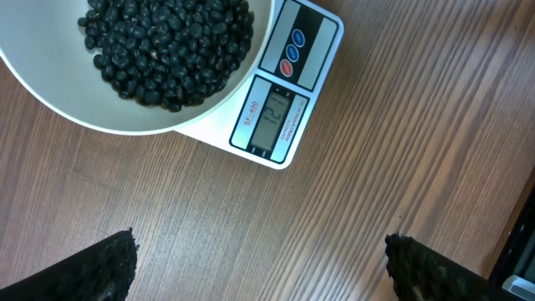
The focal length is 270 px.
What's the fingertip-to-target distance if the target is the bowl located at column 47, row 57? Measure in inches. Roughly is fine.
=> 8 inches
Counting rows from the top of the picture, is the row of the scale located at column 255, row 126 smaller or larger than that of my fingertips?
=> smaller
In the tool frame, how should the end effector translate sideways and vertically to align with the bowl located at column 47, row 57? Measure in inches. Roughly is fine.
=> left by 6 inches; up by 2 inches
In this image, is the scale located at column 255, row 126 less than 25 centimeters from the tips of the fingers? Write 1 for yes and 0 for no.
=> 1
